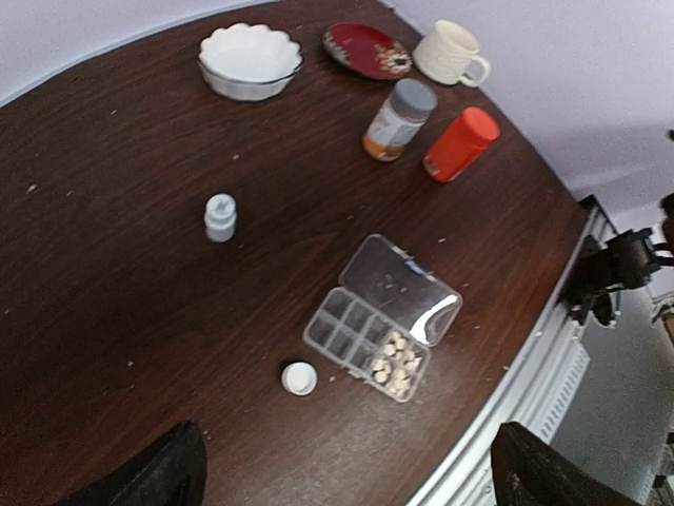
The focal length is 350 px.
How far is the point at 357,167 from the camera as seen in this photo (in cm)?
43.8

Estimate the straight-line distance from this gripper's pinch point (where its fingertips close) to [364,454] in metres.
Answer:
0.263

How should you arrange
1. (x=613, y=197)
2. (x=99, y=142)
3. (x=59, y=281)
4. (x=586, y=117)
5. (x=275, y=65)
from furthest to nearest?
(x=613, y=197), (x=586, y=117), (x=275, y=65), (x=99, y=142), (x=59, y=281)

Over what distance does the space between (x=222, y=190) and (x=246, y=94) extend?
0.139 m

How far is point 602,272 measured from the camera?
18.24 inches

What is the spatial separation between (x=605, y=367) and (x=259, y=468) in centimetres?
55.4

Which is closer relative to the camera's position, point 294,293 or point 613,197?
point 294,293

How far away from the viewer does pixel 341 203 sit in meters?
0.410

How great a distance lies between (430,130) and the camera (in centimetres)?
51.4

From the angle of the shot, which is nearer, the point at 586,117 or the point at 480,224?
the point at 480,224

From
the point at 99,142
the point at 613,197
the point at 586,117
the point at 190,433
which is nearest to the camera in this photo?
the point at 190,433

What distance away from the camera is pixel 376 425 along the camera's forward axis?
332 millimetres

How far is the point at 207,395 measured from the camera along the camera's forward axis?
0.956 feet

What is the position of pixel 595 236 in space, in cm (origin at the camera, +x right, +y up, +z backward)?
(49.5, 5.4, -58.7)

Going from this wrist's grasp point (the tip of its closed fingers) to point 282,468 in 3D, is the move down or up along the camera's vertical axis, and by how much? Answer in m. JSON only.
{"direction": "down", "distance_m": 0.137}

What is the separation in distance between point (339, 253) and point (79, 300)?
279 mm

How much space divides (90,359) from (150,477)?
28.0 cm

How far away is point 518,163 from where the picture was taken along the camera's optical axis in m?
0.570

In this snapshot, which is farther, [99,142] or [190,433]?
[99,142]

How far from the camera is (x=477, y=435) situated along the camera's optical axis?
362 mm

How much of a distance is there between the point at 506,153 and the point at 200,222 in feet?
1.679

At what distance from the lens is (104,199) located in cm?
31.6

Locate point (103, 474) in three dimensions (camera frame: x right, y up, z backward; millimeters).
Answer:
(-220, -191, -229)

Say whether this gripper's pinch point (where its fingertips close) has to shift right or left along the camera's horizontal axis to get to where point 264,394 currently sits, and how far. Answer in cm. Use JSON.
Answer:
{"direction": "left", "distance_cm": 7.7}

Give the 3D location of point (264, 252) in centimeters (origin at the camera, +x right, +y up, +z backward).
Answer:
(-8.4, 1.2, -35.8)

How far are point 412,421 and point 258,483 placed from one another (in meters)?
0.169

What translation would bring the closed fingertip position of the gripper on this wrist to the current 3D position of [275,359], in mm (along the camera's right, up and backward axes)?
(-69, -38, -231)
